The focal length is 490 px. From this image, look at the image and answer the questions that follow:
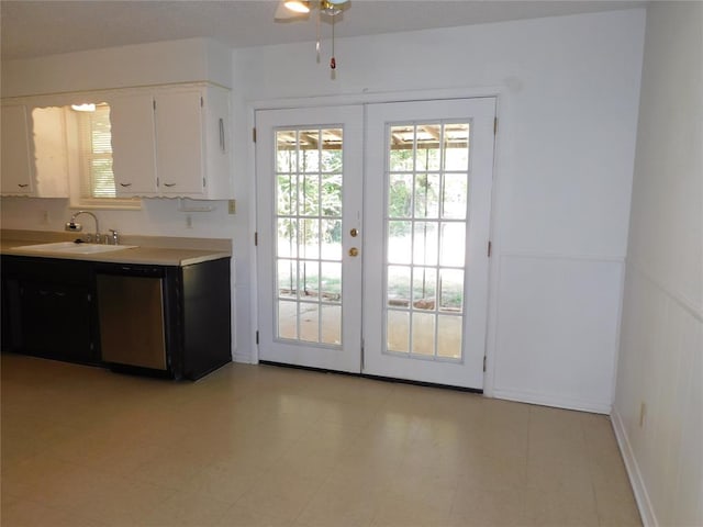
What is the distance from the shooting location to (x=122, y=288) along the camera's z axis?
3.40 metres

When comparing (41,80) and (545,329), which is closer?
(545,329)

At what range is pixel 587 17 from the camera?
279cm

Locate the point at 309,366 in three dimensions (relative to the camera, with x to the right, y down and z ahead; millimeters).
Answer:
(-324, 787, 3719)

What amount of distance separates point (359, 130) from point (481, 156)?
2.77ft

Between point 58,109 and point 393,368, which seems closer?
point 393,368

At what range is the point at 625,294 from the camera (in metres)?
2.83

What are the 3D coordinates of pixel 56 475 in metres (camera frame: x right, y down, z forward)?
(-1.40, 1.01, 2.31)

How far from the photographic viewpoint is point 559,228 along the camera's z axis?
298 cm

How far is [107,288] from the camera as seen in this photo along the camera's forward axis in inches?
136

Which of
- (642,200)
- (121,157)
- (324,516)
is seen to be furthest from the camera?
(121,157)

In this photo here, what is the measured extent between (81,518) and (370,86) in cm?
286

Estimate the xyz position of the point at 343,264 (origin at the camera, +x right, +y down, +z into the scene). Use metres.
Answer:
(-0.06, 0.00, 3.51)

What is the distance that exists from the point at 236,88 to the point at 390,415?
257 centimetres

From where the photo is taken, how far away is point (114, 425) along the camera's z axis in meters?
2.81

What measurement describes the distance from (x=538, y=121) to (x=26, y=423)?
3521 mm

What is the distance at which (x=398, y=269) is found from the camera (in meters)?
3.39

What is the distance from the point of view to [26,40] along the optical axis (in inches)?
135

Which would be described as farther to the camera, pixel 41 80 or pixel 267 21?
pixel 41 80

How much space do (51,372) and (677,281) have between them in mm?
3985

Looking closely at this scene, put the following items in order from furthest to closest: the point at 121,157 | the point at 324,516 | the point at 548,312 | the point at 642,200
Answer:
the point at 121,157 > the point at 548,312 > the point at 642,200 > the point at 324,516

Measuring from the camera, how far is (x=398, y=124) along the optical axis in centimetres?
325

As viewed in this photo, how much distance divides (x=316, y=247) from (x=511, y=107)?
161 cm
